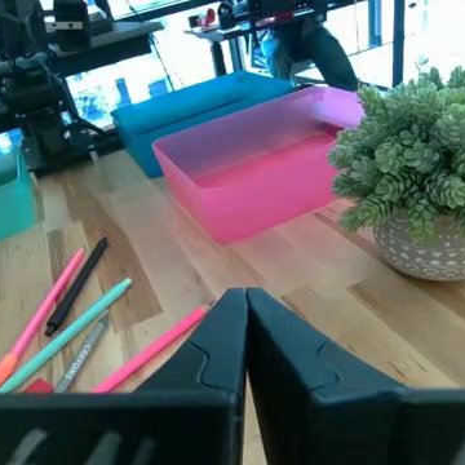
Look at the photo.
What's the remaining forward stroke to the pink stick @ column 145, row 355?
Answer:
16.4 cm
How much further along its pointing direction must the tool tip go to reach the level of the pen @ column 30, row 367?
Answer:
16.7 cm
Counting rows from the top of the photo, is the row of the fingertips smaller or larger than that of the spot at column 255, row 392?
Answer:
smaller
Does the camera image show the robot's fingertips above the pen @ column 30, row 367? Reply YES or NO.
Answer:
YES
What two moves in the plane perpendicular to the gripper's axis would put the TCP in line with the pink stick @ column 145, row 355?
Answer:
left by 5.9 cm, down by 14.0 cm
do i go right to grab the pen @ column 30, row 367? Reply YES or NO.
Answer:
NO
